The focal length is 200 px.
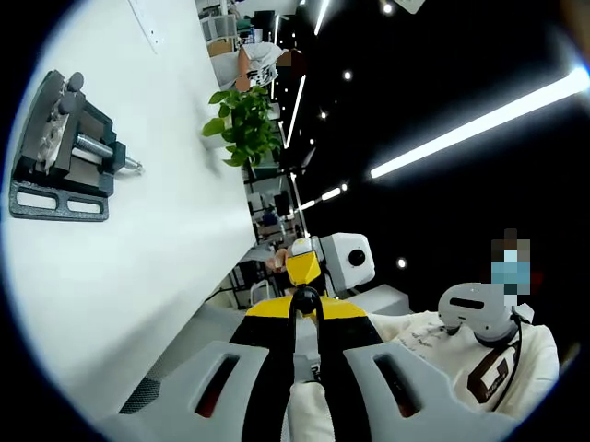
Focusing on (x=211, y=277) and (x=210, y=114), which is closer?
(x=211, y=277)

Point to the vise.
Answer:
(64, 153)

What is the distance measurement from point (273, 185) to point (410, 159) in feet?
14.75

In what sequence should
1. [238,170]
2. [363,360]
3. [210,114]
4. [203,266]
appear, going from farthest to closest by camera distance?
[238,170], [210,114], [203,266], [363,360]

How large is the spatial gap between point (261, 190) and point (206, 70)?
5169mm

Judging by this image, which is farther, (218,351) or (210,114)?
(210,114)

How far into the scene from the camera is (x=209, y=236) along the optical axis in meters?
0.56

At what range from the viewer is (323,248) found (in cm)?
25.4

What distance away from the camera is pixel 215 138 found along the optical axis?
2.120ft

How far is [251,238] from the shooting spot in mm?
1509

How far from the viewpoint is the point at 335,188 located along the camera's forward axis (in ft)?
16.67

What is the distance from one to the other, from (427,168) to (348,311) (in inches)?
122.37

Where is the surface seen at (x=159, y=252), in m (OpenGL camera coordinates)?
(-0.239, -0.062, -0.261)

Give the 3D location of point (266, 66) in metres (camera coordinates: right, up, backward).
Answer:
(-0.298, 1.267, -1.286)

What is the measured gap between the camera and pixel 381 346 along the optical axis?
0.06 metres

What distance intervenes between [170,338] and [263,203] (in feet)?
17.98

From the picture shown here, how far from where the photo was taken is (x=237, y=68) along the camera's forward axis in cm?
119.6

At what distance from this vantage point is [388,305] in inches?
111.00
